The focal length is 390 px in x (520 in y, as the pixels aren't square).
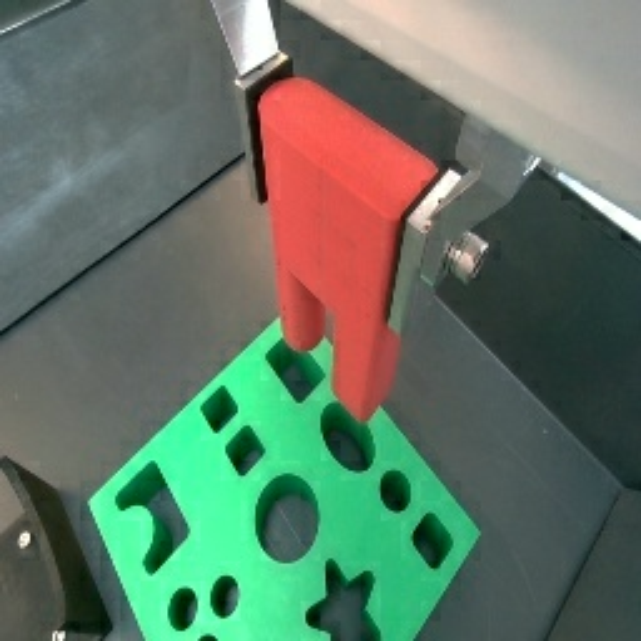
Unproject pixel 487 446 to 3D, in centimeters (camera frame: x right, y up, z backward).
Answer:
(17.5, -9.6, -39.2)

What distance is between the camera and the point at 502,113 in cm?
6.9

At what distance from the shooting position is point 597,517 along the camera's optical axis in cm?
36.4

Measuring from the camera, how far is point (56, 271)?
475 mm

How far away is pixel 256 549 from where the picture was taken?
0.309 m

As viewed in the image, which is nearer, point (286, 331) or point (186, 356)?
point (286, 331)

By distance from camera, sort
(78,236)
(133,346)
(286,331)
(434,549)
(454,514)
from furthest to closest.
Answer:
(78,236)
(133,346)
(434,549)
(454,514)
(286,331)

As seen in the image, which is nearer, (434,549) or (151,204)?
(434,549)

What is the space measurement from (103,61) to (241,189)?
0.193 meters

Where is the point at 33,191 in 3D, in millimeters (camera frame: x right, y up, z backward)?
(-329, 114, -456)

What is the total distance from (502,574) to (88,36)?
22.89 inches

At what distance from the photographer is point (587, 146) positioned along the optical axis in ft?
0.205

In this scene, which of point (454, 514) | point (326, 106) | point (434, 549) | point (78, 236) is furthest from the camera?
point (78, 236)

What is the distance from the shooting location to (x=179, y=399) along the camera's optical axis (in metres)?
0.417

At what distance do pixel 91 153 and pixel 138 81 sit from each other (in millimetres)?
89

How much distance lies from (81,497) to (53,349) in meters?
0.144

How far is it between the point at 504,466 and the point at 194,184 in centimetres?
47.0

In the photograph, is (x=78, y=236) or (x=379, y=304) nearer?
(x=379, y=304)

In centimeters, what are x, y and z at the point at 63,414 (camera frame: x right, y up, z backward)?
(-26.4, -7.5, -41.0)

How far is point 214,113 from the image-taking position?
555 mm

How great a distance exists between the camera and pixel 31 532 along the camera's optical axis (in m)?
0.356

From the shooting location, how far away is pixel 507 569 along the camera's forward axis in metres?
0.346

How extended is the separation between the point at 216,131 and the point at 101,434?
13.44 inches
